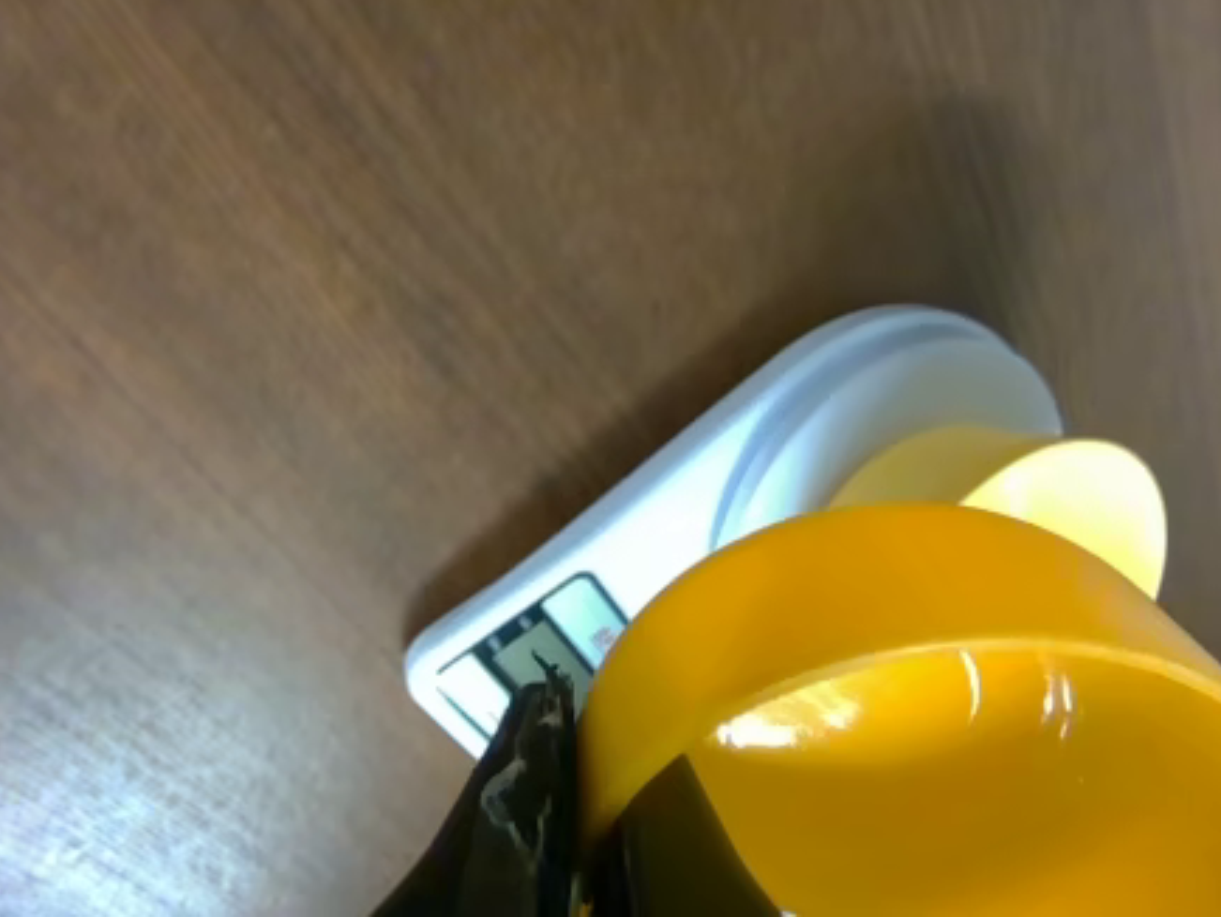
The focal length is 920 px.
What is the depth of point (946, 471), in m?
0.252
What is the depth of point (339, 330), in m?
0.232
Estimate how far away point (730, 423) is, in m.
0.271
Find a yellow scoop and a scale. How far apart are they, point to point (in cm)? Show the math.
Yellow scoop: at (972, 738), depth ≈ 10.6 cm
Scale: at (901, 369), depth ≈ 27.5 cm
Offset in the image plane ≈ 6.9 cm
Depth offset = 27.5 - 10.6 = 16.9 cm
Total distance = √(offset in the image plane² + depth offset²) = √(6.9² + 16.9²) = 18.3 cm
